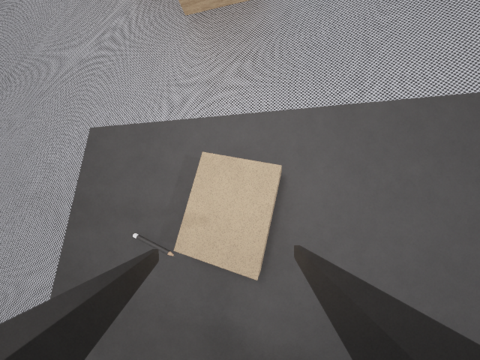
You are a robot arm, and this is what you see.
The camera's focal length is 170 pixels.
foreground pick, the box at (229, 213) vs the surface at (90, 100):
the box at (229, 213)
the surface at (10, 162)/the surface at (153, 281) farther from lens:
the surface at (10, 162)
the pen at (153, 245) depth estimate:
30.0 centimeters
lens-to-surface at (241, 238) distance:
23.5 centimeters
